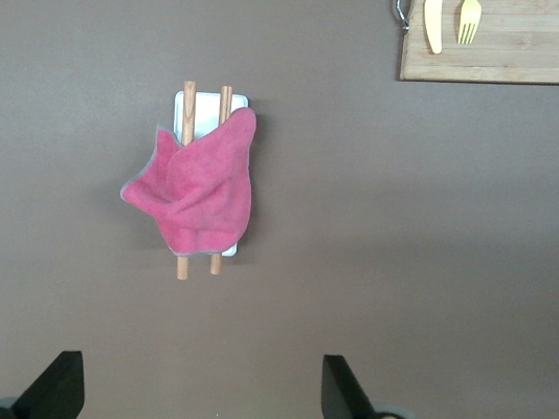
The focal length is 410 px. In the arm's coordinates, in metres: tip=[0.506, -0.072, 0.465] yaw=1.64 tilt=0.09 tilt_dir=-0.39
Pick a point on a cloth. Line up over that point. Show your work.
Cloth: pixel (195, 188)
Going straight down, the gripper lands at: (233, 221)
Gap right in the picture ~ -0.046 m
Gap up in the picture ~ 0.049 m
Picture right, in the arm's axes = (cos(yaw), sin(yaw)) = (cos(1.64), sin(1.64)) = (-0.069, 0.998)
Picture up, in the arm's axes = (-sin(yaw), cos(yaw)) = (-0.998, -0.069)
Move = gap right * picture right + gap up * picture up = -0.046 * (-0.069, 0.998) + 0.049 * (-0.998, -0.069) = (-0.046, -0.049) m
Target = tip + move = (0.506, -0.072) + (-0.046, -0.049) = (0.460, -0.121) m
Distance to move = sqrt((-0.046)**2 + (-0.049)**2) = 0.067 m
Lined up before the move (within 0.02 m)? 0.067 >= 0.02, so no
